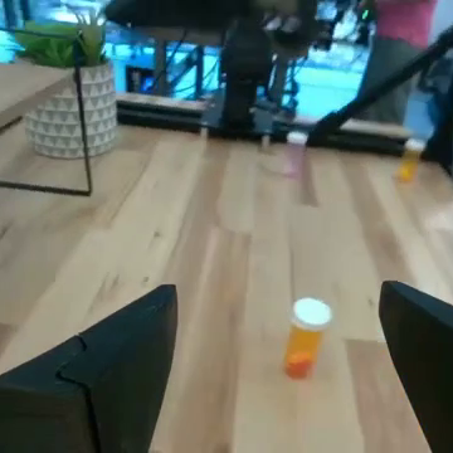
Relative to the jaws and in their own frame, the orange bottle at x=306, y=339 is 1.4 inches to the right, 4.5 inches down and 5.8 inches forward.
